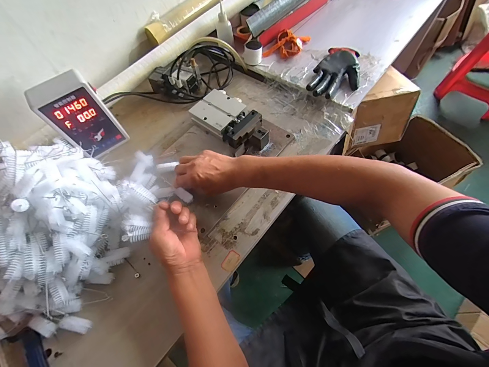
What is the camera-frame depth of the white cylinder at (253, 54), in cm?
65.3
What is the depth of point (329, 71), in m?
0.585
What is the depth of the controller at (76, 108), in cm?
50.8
